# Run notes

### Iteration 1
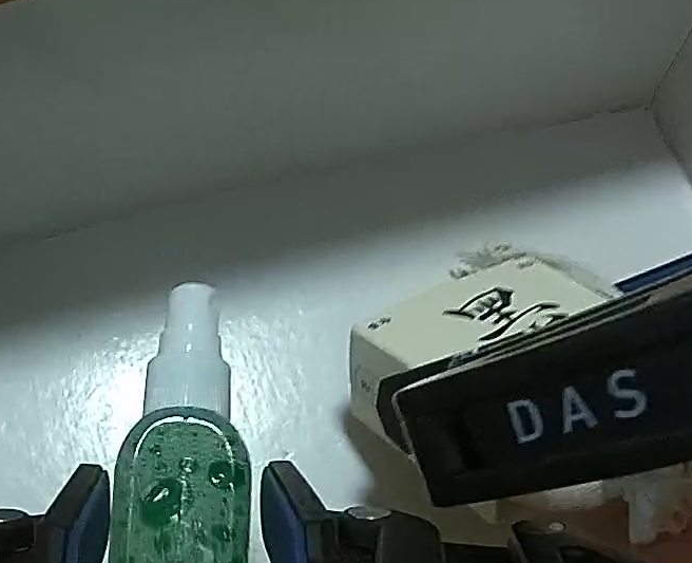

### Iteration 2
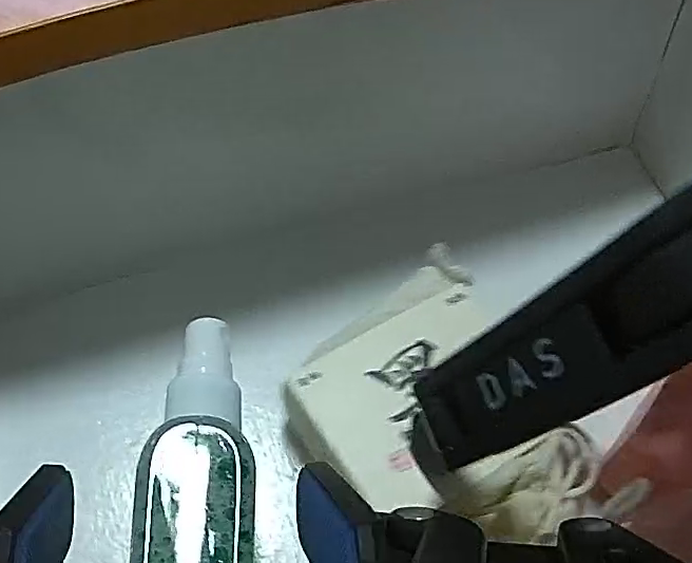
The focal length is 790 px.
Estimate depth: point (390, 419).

7.9 in.

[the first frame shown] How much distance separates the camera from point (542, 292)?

7.6 in.

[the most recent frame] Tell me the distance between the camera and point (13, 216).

8.7 in.

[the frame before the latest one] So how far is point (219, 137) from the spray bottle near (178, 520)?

4.6 in.

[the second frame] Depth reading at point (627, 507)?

8.1 in.

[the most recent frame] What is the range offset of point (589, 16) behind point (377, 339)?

1.4 in.

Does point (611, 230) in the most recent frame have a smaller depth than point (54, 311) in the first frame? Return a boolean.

False

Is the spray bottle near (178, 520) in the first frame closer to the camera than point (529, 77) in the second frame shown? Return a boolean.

True

